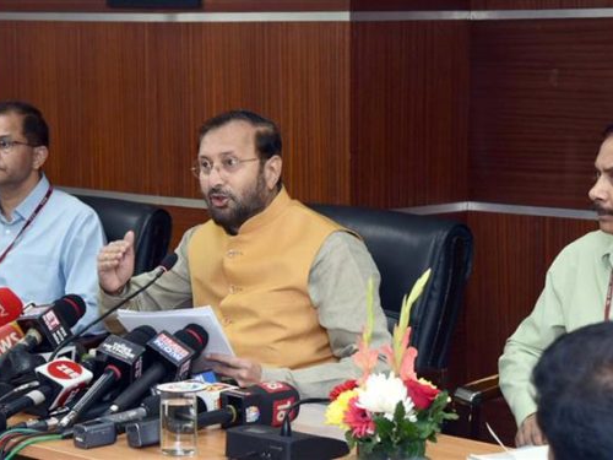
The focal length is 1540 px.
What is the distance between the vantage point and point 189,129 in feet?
16.4

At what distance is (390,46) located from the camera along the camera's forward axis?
4.62 m

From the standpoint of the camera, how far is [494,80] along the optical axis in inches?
189

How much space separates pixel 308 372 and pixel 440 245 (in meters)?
0.46

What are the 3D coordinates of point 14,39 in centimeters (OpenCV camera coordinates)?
(-105, -68, 550)

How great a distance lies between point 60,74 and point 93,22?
9.7 inches

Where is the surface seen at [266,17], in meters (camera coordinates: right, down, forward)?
(-0.12, -0.65, 4.72)

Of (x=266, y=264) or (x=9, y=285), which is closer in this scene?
(x=266, y=264)

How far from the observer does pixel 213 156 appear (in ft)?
12.4

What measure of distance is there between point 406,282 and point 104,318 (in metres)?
0.75

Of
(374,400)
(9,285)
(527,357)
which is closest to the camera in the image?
(374,400)

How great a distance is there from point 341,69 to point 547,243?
0.84 meters

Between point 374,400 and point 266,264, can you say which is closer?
point 374,400

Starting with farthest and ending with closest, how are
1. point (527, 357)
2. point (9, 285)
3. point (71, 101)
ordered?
point (71, 101)
point (9, 285)
point (527, 357)

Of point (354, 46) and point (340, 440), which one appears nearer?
point (340, 440)

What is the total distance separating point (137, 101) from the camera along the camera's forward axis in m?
5.14

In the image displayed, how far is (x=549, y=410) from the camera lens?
147 cm

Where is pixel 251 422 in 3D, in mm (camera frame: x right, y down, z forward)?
(-106, 372, 2973)

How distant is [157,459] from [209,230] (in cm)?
121

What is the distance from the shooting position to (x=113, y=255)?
375cm

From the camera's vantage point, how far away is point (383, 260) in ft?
12.2

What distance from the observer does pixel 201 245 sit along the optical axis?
155 inches

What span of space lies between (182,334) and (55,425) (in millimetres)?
364
